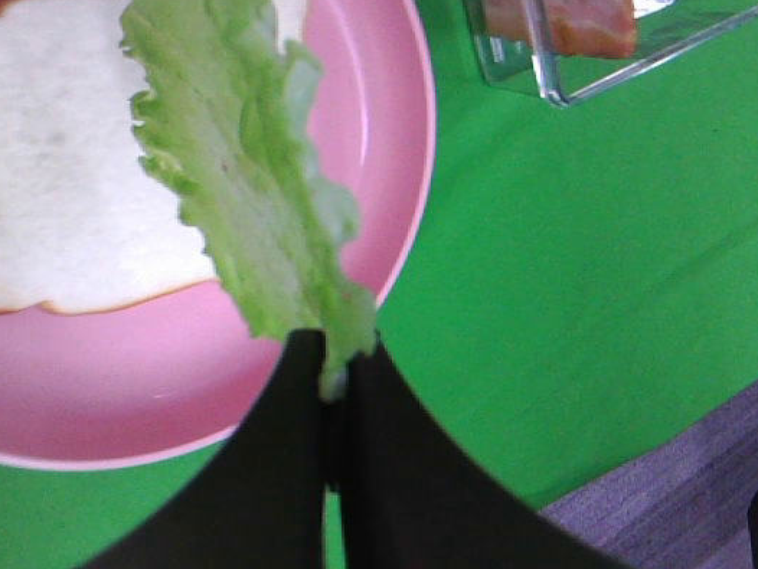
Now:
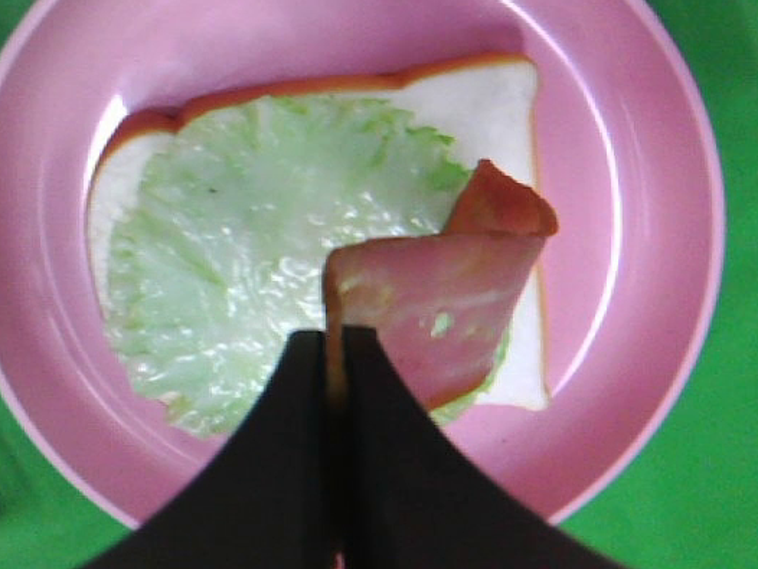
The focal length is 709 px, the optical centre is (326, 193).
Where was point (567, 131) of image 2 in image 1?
[328, 51]
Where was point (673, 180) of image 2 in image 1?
[402, 90]
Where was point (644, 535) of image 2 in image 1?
hidden
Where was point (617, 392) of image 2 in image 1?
[364, 264]
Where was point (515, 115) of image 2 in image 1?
[292, 27]
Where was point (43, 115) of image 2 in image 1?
out of view
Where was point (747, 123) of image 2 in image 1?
[447, 65]
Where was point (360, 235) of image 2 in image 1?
hidden
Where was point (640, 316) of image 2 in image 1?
[380, 202]
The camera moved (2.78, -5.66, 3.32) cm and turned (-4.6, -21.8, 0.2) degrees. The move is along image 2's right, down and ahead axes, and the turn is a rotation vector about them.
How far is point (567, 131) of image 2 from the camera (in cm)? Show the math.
Same point in image 1: (328, 51)
Lens distortion: small
Without the rotation = (328, 51) rotated by (4.6, 21.8, -0.2) degrees = (614, -24)
Shift in y = -24 - 131 = -155 px
Pixels from centre = -24 - 193 = -217 px
Depth = (focal length * move down - pixels from centre * move ahead) / shift = (709 * (-5.66) - (-217) * 3.32) / (-155) = (-4012.94 - (-720.44)) / (-155) = -3292.5 / (-155) = 21.2 cm
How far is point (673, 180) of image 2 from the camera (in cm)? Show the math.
Same point in image 1: (402, 90)
Lens distortion: small
Without the rotation = (402, 90) rotated by (4.6, 21.8, -0.2) degrees = (705, 13)
Shift in y = 13 - 180 = -167 px
Pixels from centre = 13 - 193 = -180 px
Depth = (focal length * move down - pixels from centre * move ahead) / shift = (709 * (-5.66) - (-180) * 3.32) / (-167) = (-4012.94 - (-597.6)) / (-167) = -3415.34 / (-167) = 20.5 cm
